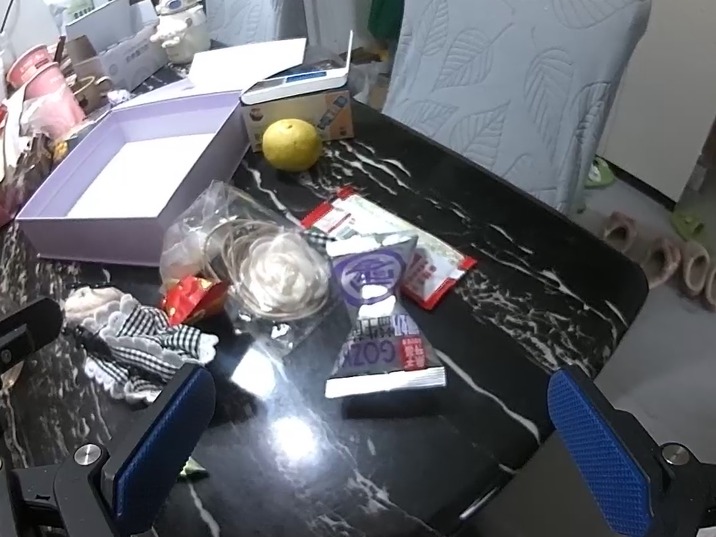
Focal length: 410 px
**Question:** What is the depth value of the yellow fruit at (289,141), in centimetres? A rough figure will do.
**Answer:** 36cm.

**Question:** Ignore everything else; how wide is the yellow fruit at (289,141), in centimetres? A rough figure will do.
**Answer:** 6cm.

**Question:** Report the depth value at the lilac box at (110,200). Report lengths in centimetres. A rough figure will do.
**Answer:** 39cm.

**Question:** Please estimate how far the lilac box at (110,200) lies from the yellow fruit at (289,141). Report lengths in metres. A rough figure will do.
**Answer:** 0.23m.

